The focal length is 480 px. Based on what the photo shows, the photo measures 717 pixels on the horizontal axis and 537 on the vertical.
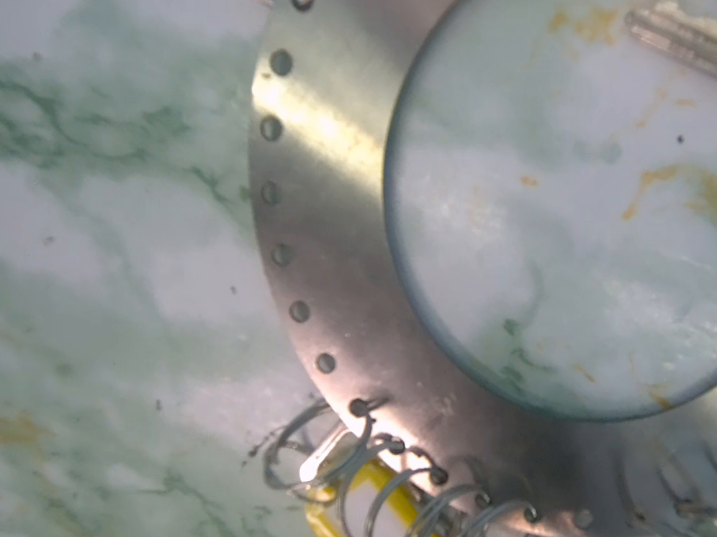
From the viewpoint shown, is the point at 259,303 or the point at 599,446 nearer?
the point at 599,446

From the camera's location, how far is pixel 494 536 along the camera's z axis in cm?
10.5

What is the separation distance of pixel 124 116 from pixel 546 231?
0.089 meters

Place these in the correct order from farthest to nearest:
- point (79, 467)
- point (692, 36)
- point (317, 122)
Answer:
point (79, 467)
point (317, 122)
point (692, 36)

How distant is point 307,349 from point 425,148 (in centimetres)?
4.8

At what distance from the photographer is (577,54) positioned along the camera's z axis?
8.8cm

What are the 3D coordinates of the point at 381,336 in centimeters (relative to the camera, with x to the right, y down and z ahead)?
(0.6, 1.4, 10.8)

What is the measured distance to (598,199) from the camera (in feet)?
0.291

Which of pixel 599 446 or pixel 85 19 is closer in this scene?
pixel 599 446

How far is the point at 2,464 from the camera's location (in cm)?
14.8

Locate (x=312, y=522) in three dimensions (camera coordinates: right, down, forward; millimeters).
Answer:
(-10, 57, 120)

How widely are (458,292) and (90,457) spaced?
0.320 ft

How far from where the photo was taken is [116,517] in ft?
0.457

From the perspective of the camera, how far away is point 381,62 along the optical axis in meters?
0.101

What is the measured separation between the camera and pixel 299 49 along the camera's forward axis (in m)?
0.107

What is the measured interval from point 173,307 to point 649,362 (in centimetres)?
10.5

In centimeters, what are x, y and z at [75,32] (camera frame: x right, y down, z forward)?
(-5.2, -4.3, 12.4)

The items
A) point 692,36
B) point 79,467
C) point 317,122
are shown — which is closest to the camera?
point 692,36

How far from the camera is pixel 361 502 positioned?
115 mm

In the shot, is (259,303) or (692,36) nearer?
(692,36)

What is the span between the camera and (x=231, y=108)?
0.376 feet

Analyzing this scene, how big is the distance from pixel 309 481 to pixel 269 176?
0.213 feet

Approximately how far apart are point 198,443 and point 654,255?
0.365ft
